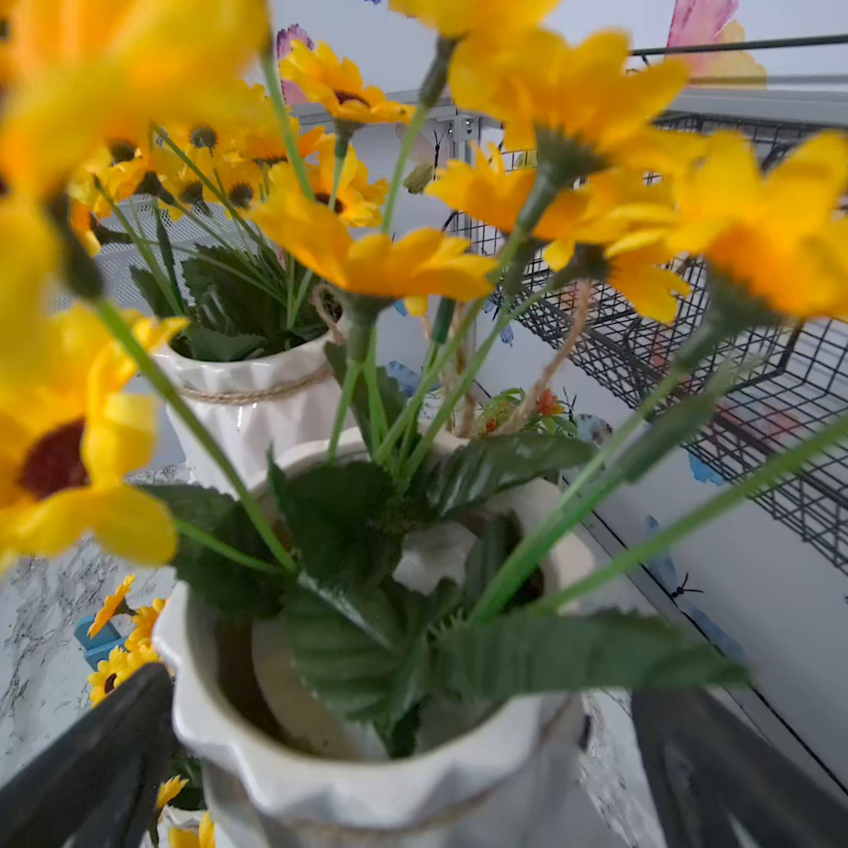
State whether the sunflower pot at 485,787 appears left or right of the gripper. It's right for the sunflower pot at 485,787.
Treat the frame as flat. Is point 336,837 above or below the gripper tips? In the frame, point 336,837 is below the gripper tips.
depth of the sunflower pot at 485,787 I'd estimate 2.9 inches.
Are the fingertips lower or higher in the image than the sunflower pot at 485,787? In the image, the fingertips appear higher than the sunflower pot at 485,787.
